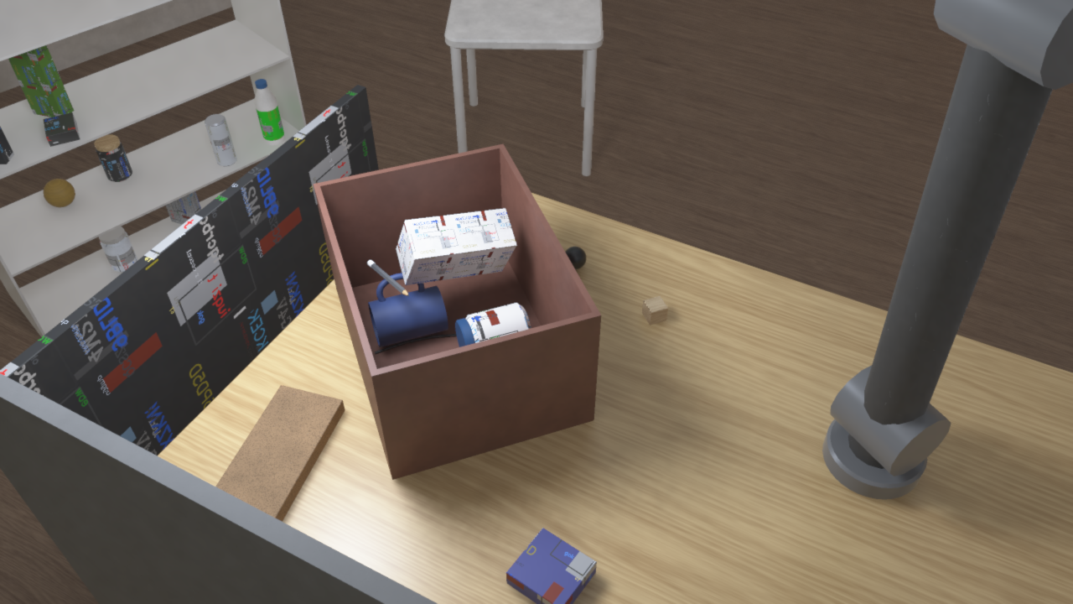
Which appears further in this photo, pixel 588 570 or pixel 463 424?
pixel 463 424

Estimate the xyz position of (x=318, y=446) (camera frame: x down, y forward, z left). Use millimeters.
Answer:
(202, 1268, 305)

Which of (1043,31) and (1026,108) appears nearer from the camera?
(1043,31)

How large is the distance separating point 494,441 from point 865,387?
0.50 meters

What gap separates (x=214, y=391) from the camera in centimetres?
164.8

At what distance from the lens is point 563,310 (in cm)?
130.0

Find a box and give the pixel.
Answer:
(455, 246)

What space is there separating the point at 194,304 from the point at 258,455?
39.3 cm

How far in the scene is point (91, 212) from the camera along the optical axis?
2293 mm

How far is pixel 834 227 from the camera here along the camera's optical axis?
263.5 cm

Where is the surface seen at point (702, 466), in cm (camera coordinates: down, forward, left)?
(22.8, 126.6, -23.1)

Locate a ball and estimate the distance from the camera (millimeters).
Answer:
[577,257], 1521 millimeters

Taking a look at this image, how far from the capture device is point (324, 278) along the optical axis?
72.69 inches

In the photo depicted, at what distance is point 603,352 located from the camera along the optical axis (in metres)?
1.42

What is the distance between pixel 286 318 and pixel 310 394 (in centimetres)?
48.5

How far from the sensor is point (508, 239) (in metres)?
1.36

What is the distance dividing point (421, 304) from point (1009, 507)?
0.87 m

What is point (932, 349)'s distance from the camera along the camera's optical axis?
1.04m

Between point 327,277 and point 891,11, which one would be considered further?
point 891,11
